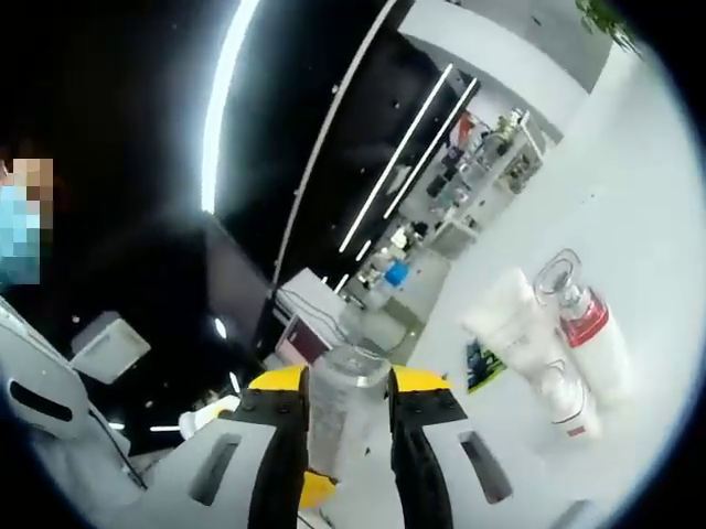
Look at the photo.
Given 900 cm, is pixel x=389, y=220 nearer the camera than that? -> yes
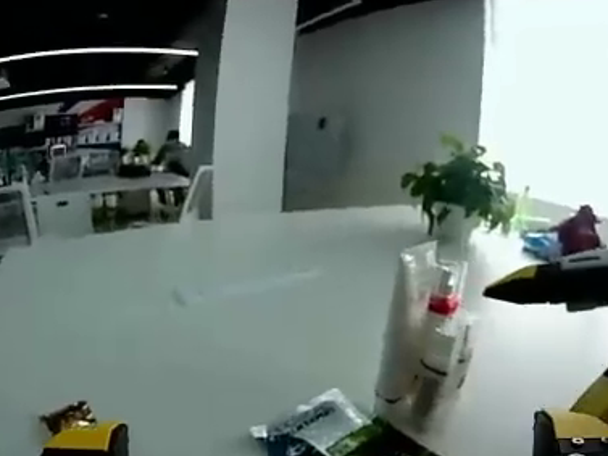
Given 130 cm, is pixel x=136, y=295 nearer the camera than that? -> yes
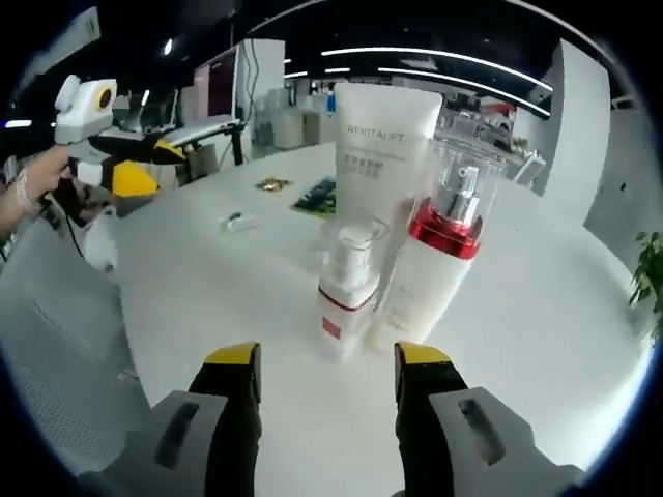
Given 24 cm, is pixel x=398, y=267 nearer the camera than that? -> yes
